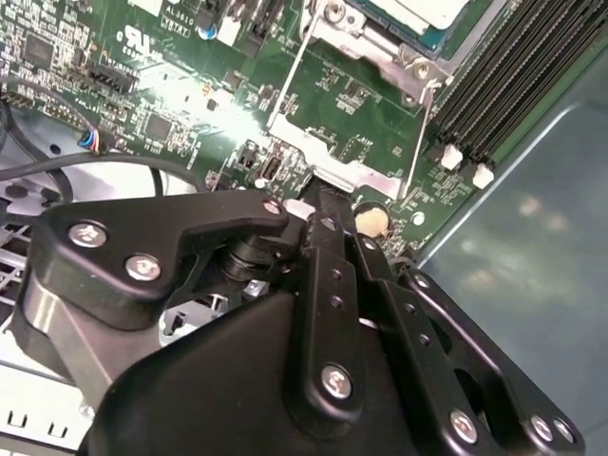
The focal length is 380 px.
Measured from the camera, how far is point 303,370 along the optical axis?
0.063 meters

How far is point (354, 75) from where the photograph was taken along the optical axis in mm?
174

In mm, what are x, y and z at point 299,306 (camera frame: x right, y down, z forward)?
(-1, 18, 83)

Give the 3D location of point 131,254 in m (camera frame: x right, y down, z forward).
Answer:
(-0.032, 0.005, 0.070)

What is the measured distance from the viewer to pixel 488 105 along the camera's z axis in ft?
0.590

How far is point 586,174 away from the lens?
15.3 centimetres

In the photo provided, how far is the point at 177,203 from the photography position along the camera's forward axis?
0.092 metres

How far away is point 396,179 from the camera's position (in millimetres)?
202

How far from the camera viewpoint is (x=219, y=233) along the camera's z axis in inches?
3.76

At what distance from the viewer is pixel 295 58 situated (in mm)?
169

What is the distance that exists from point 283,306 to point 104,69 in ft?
0.503

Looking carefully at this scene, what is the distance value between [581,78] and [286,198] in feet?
0.499

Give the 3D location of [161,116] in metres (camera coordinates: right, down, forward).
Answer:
(-0.069, -0.054, 0.184)

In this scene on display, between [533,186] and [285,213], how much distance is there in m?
0.128

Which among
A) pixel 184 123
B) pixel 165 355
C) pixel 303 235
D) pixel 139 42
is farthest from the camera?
pixel 184 123

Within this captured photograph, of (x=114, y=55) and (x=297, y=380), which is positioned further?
(x=114, y=55)

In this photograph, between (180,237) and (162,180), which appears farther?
(162,180)

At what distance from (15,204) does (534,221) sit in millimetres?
271

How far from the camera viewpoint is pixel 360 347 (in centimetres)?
7.4

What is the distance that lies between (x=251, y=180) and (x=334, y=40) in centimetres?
8.0

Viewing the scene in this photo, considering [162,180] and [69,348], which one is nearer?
[69,348]

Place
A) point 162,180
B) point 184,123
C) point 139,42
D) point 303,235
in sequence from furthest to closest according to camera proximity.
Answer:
1. point 162,180
2. point 184,123
3. point 139,42
4. point 303,235

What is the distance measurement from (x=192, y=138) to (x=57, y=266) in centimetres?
13.7
